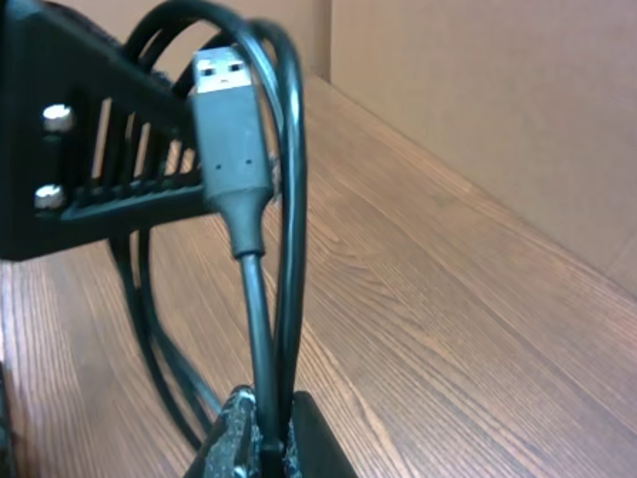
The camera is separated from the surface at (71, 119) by 0.114m.
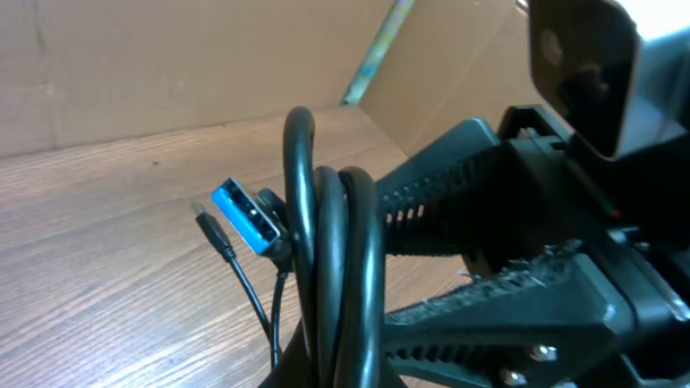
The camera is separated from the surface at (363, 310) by 0.070m.
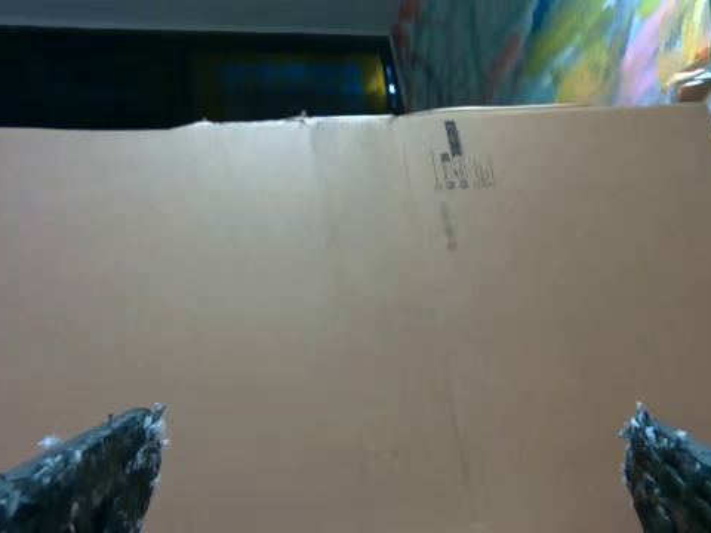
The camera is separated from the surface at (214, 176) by 0.727m.
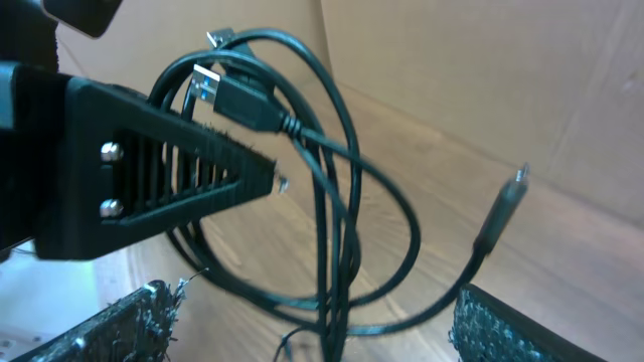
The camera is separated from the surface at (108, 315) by 0.069m.
